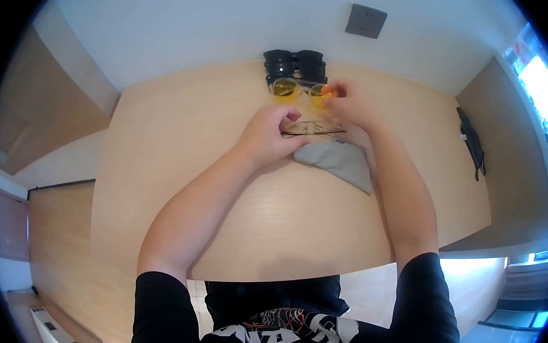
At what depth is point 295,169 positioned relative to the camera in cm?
34.6

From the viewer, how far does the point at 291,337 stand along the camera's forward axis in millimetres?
205

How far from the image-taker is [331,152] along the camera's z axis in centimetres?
33.8

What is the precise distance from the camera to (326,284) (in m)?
0.476

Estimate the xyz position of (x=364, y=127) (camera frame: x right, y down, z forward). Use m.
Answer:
(0.149, -0.076, 0.293)

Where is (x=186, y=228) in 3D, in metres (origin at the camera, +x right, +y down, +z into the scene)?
(-0.124, 0.077, 0.245)

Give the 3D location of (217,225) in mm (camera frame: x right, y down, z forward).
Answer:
(-90, 84, 290)

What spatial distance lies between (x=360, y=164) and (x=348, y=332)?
11.29 inches

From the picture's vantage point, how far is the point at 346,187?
0.336m

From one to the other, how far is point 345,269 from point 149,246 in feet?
1.059

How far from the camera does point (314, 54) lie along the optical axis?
1.388ft

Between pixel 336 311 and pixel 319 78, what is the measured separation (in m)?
0.617

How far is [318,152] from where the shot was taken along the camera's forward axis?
0.339 meters

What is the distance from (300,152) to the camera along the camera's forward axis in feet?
1.108

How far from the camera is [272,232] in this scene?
0.307m

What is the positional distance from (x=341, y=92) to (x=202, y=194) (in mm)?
315
